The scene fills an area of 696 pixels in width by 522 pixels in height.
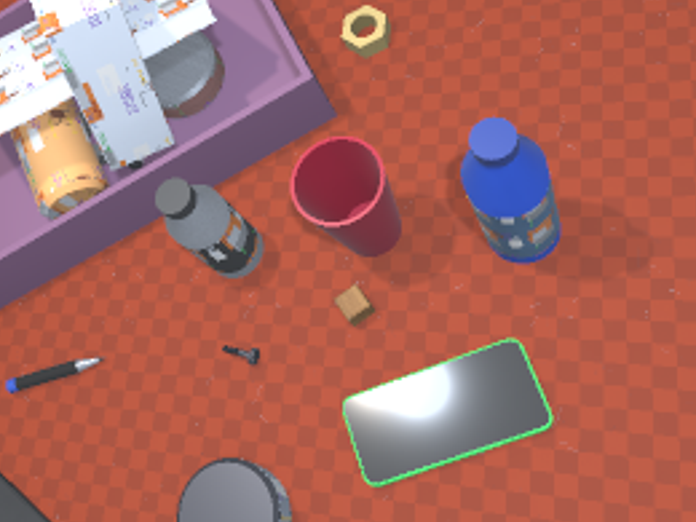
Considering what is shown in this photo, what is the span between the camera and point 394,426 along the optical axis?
751 mm

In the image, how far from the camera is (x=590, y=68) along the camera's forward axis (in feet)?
2.645

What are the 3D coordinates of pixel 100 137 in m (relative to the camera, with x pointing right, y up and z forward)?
(-0.210, 0.104, 0.783)

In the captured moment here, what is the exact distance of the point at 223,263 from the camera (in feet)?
2.609

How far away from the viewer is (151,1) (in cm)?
80.8

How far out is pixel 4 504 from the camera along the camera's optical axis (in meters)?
0.812

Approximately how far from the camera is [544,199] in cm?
67.6

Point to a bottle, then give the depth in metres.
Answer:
(509, 191), 0.647 metres

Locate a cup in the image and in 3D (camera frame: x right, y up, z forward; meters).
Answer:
(343, 191), at (-0.004, 0.058, 0.791)

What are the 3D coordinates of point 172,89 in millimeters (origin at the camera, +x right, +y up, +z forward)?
(-164, 160, 867)

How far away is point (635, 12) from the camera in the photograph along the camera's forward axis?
0.811m

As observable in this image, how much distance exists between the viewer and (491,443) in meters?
0.729
